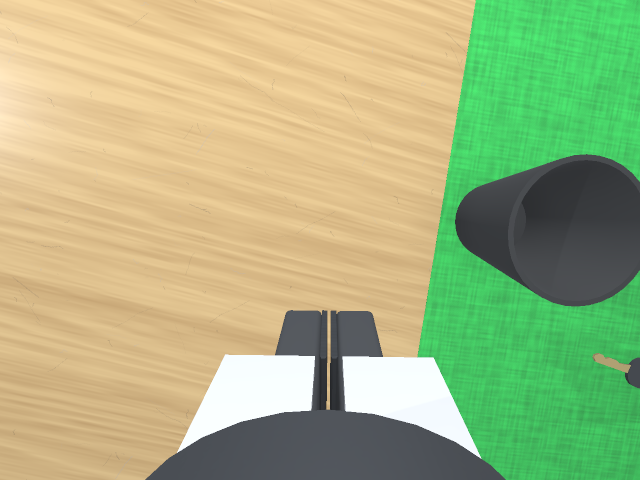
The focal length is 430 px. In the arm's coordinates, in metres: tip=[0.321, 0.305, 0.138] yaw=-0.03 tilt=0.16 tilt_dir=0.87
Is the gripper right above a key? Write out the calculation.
Key: pixel (626, 368)
Where the gripper would land: (304, 260)
Offset right in the image ≈ 0.257 m
Offset up in the image ≈ -0.087 m
Image right, in the arm's axes = (cos(yaw), sin(yaw)) = (cos(-0.03), sin(-0.03)) = (1.000, -0.030)
Image up, in the arm's axes = (-sin(yaw), cos(yaw)) = (0.030, 1.000)
Move = offset right × image right + offset up × image up = 0.257 × (1.000, -0.030) + (-0.087) × (0.030, 1.000) = (0.254, -0.095) m
Target = tip + move = (0.321, 0.305) + (0.254, -0.095) = (0.575, 0.210) m
Distance to move = √(0.254² + (-0.095)²) = 0.271 m
Lined up (within 0.02 m)? 0.271 ≥ 0.02, so no
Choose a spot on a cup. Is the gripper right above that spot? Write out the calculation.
Cup: pixel (559, 228)
Where the gripper would land: (304, 260)
Offset right in the image ≈ 0.169 m
Offset up in the image ≈ 0.027 m
Image right, in the arm's axes = (cos(yaw), sin(yaw)) = (cos(-0.03), sin(-0.03)) = (1.000, -0.030)
Image up, in the arm's axes = (-sin(yaw), cos(yaw)) = (0.030, 1.000)
Move = offset right × image right + offset up × image up = 0.169 × (1.000, -0.030) + 0.027 × (0.030, 1.000) = (0.170, 0.022) m
Target = tip + move = (0.321, 0.305) + (0.170, 0.022) = (0.491, 0.327) m
Distance to move = √(0.170² + 0.022²) = 0.171 m
Lined up (within 0.02 m)? 0.171 ≥ 0.02, so no
